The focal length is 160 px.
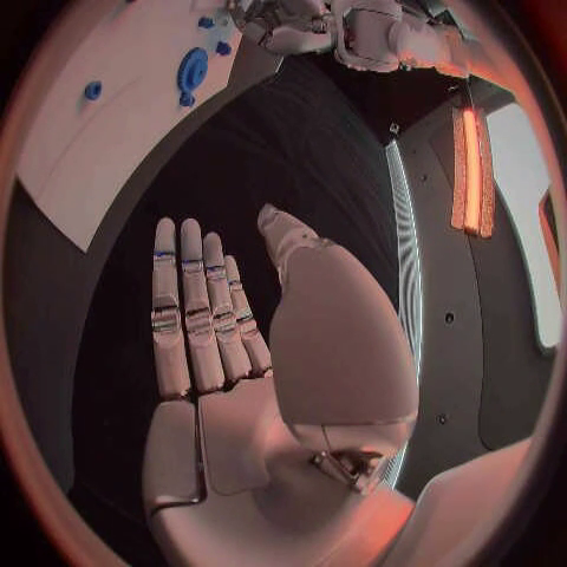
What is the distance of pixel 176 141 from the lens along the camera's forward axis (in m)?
0.221

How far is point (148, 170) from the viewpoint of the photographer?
0.619 ft

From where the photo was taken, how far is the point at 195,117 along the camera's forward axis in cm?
22.9
